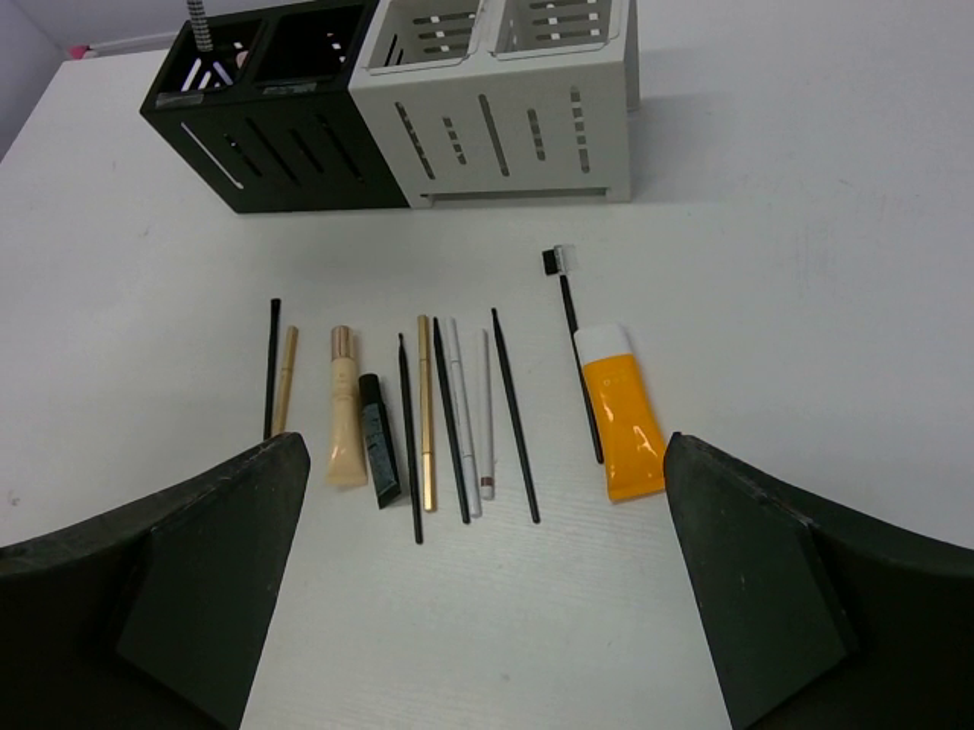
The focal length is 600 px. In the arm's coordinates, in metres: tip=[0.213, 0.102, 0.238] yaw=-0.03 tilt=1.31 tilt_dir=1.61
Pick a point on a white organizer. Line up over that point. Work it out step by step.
White organizer: pixel (492, 98)
Going straight down, the gripper lands at: (587, 564)
Offset right in the picture: about -0.031 m
Offset up in the picture: about 0.284 m
Picture right, in the arm's axes = (cos(yaw), sin(yaw)) = (cos(-0.03), sin(-0.03)) = (1.000, -0.030)
Picture up, in the arm's axes = (-sin(yaw), cos(yaw)) = (0.030, 1.000)
Move = offset right * picture right + offset up * picture up = -0.031 * (1.000, -0.030) + 0.284 * (0.030, 1.000) = (-0.022, 0.285) m
New position = tip + move = (0.213, 0.102) + (-0.022, 0.285) = (0.191, 0.387) m
Length of the move = sqrt((-0.022)^2 + 0.285^2) = 0.286 m
Lined up before moving (within 0.02 m)? 0.286 >= 0.02, so no
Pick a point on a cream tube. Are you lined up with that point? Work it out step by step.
Cream tube: pixel (346, 463)
Going straight down, the gripper lands at: (587, 564)
Offset right in the picture: about -0.162 m
Offset up in the picture: about 0.071 m
Picture right, in the arm's axes = (cos(yaw), sin(yaw)) = (cos(-0.03), sin(-0.03)) = (1.000, -0.030)
Picture up, in the arm's axes = (-sin(yaw), cos(yaw)) = (0.030, 1.000)
Move = offset right * picture right + offset up * picture up = -0.162 * (1.000, -0.030) + 0.071 * (0.030, 1.000) = (-0.160, 0.076) m
New position = tip + move = (0.213, 0.102) + (-0.160, 0.076) = (0.053, 0.178) m
Length of the move = sqrt((-0.160)^2 + 0.076^2) = 0.177 m
Lined up (within 0.02 m)? 0.177 >= 0.02, so no
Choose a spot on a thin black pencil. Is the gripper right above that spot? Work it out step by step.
Thin black pencil: pixel (498, 333)
Going straight down, the gripper lands at: (587, 564)
Offset right in the picture: about -0.054 m
Offset up in the picture: about 0.164 m
Picture right, in the arm's axes = (cos(yaw), sin(yaw)) = (cos(-0.03), sin(-0.03)) = (1.000, -0.030)
Picture up, in the arm's axes = (-sin(yaw), cos(yaw)) = (0.030, 1.000)
Move = offset right * picture right + offset up * picture up = -0.054 * (1.000, -0.030) + 0.164 * (0.030, 1.000) = (-0.049, 0.166) m
New position = tip + move = (0.213, 0.102) + (-0.049, 0.166) = (0.164, 0.268) m
Length of the move = sqrt((-0.049)^2 + 0.166^2) = 0.173 m
Lined up (within 0.02 m)? 0.173 >= 0.02, so no
